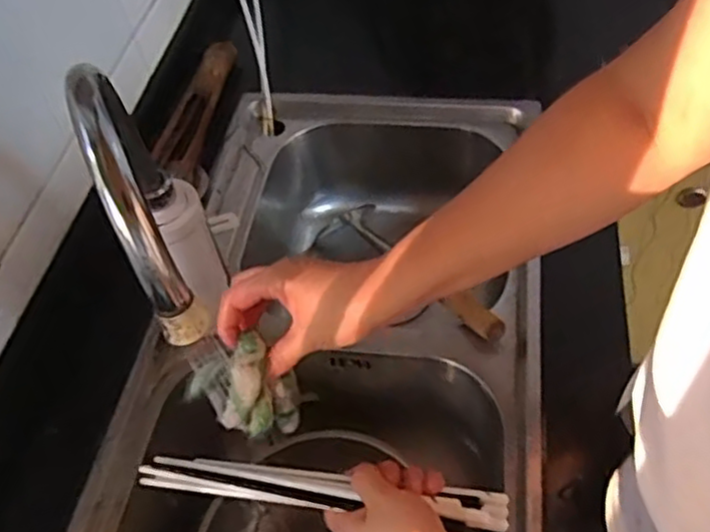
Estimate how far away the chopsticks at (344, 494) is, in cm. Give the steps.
Opposite edges: (139, 466), (508, 513)
Actual size ≈ 27.1 cm
Apparent size = √((508 − 139)² + (513 − 466)²) = 372 px
Focal length ≈ 680 px
Depth = focal length × actual size ÷ apparent size = 680 × 27.1 ÷ 372 = 49.5 cm
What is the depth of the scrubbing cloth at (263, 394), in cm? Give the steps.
Opposite edges: (254, 330), (254, 439)
Actual size ≈ 7.8 cm
Apparent size = 439 − 330 = 109 px
Depth = focal length × actual size ÷ apparent size = 680 × 7.8 ÷ 109 = 48.7 cm
